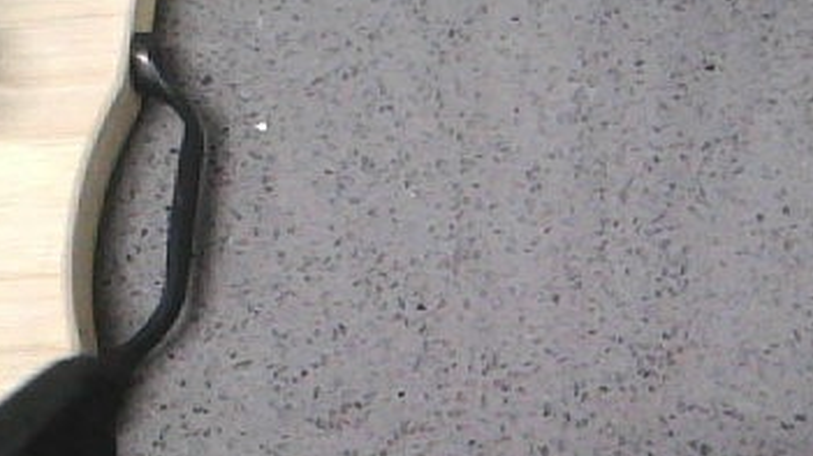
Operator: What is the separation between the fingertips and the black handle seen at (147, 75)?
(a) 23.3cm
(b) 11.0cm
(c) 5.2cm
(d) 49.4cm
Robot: (a)
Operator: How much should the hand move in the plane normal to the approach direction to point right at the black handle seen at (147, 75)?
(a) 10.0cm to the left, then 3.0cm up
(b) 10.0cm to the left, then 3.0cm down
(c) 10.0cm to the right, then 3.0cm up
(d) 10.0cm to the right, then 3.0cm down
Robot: (b)
